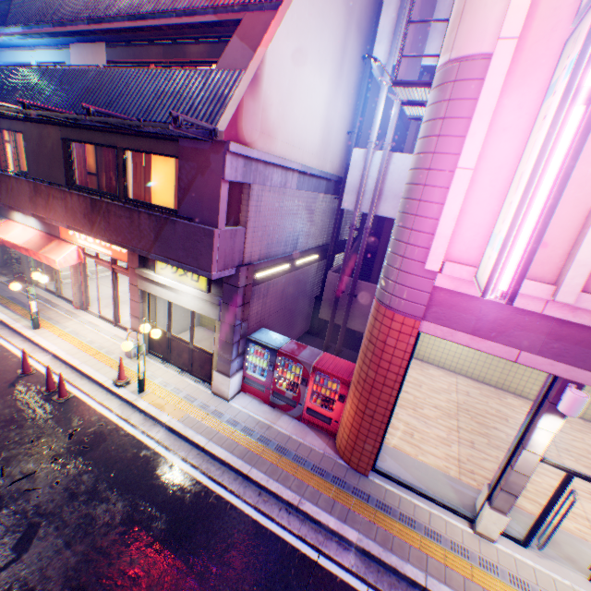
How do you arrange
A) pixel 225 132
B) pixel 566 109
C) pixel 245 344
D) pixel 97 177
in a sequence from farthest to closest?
pixel 97 177 → pixel 245 344 → pixel 225 132 → pixel 566 109

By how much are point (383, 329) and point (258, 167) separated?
196 inches

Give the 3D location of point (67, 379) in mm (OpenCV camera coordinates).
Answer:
(-7222, 2681, 9375)

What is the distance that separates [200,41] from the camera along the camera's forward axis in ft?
30.6

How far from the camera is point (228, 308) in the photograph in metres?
8.44

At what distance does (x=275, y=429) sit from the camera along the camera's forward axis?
8.57 m

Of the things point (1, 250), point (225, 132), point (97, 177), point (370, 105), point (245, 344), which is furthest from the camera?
point (1, 250)

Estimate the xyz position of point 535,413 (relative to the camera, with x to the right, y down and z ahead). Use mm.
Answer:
(4691, 2305, 5785)

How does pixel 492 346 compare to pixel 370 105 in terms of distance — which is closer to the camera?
pixel 492 346

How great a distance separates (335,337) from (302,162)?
27.6 ft

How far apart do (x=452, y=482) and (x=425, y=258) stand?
20.7 ft

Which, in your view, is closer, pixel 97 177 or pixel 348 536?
pixel 348 536

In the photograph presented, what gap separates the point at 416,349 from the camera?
13.8 meters

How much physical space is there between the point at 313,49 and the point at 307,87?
0.91 meters

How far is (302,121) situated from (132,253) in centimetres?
678

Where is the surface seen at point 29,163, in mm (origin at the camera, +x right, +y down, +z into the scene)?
(-10699, -5285, 11867)

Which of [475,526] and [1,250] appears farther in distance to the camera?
[1,250]

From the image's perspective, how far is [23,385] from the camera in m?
8.88

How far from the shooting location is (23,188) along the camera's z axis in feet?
32.9

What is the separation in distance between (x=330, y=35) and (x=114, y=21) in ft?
22.3

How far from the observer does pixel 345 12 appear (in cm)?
905

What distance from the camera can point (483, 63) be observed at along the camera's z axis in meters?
4.69

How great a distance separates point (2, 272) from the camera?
1546 cm
